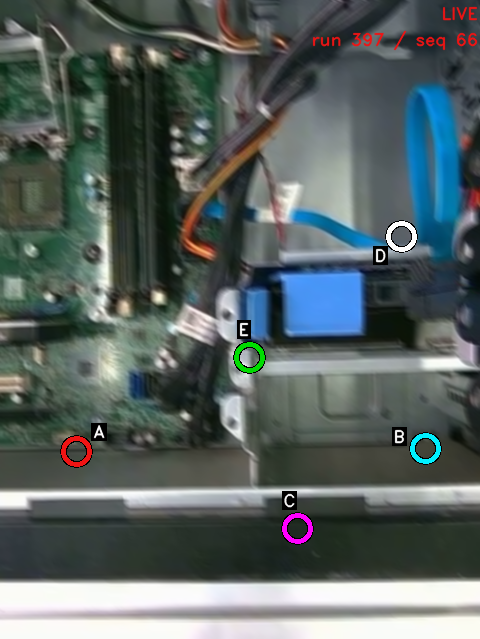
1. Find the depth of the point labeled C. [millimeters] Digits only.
153
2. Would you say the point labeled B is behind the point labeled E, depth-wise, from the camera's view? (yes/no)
Yes
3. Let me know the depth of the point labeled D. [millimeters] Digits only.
323
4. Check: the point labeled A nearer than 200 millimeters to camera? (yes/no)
No
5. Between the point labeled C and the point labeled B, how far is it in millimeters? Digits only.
166
